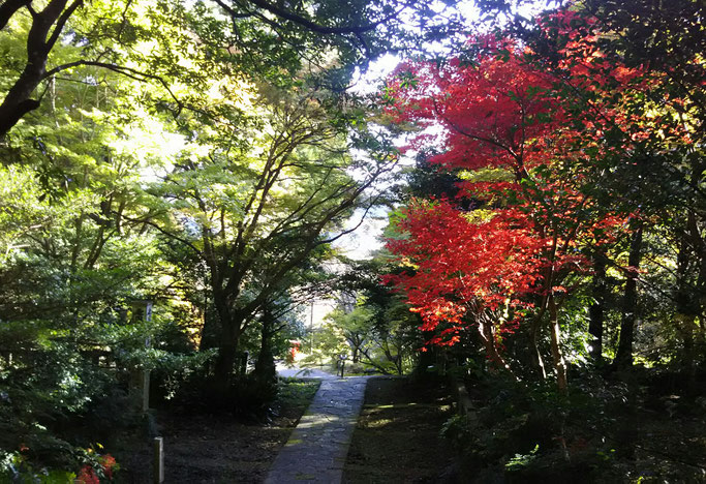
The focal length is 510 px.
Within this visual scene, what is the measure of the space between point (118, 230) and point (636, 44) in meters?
8.58

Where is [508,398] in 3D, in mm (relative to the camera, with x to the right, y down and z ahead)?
(1455, 1470, 4797)

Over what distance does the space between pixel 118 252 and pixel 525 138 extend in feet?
21.3

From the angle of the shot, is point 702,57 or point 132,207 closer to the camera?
point 702,57

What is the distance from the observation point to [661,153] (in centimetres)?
290

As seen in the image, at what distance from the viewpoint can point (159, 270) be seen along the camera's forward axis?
10094 mm

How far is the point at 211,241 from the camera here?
373 inches

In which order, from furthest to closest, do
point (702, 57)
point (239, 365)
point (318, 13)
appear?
1. point (239, 365)
2. point (318, 13)
3. point (702, 57)

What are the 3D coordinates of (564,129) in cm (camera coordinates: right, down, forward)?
(183, -97, 443)

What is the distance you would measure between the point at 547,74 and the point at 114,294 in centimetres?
444

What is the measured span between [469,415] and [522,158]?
3226 millimetres

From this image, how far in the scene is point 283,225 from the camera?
31.0 feet

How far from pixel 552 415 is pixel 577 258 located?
5.35 feet

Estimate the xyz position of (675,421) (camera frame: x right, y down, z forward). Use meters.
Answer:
(2.08, 1.16, 3.30)

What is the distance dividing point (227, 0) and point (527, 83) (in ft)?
19.0

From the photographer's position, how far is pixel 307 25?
366cm

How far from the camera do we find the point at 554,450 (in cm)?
393

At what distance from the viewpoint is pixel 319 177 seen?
9906 mm

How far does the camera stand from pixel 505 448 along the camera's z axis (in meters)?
4.43

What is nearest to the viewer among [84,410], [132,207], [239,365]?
[84,410]

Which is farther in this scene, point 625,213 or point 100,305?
point 100,305

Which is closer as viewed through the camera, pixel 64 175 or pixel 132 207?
pixel 64 175

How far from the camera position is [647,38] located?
2717 millimetres
